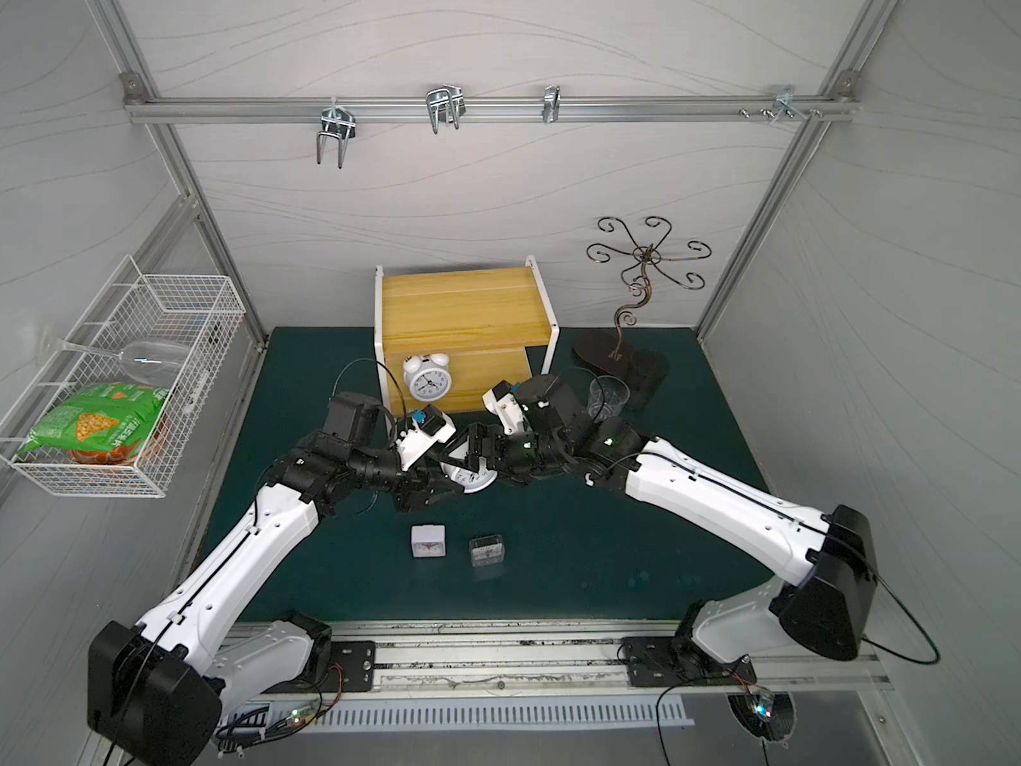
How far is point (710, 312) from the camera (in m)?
1.202
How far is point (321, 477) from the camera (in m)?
0.539
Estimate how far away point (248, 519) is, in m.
0.489
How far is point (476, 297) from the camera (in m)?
0.837
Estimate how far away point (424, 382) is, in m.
0.856
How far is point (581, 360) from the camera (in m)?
1.171
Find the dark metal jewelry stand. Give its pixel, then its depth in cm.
(642, 372), 100.6 cm
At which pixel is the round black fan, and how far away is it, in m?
(769, 715), 0.726 m
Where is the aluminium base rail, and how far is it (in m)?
(628, 659), 0.746 m
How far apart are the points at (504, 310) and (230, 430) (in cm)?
71.8
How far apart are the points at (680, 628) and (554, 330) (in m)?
0.479
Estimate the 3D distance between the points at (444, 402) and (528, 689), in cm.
48.4
